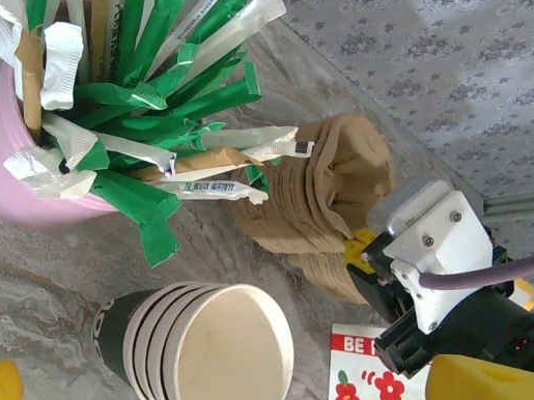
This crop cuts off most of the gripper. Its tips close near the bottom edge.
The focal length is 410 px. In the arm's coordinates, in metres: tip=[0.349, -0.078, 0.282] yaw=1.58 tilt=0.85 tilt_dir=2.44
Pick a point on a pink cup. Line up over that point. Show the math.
Pink cup: pixel (1, 136)
Spot straight below the gripper: (12, 321)
Gap right in the image ≈ -0.033 m
Gap up in the image ≈ 0.097 m
Image right, in the arm's axes = (cos(yaw), sin(yaw)) = (cos(1.58), sin(1.58)) = (-0.009, 1.000)
Image up, in the arm's axes = (-sin(yaw), cos(yaw)) = (-1.000, -0.009)
Move = gap right * image right + gap up * image up = -0.033 * (-0.009, 1.000) + 0.097 * (-1.000, -0.009) = (-0.097, -0.034) m
New position = tip + move = (0.349, -0.078) + (-0.097, -0.034) = (0.252, -0.112) m
Distance to move = sqrt((-0.097)^2 + (-0.034)^2) = 0.103 m
Already lined up (within 0.02 m)? 0.103 >= 0.02, so no
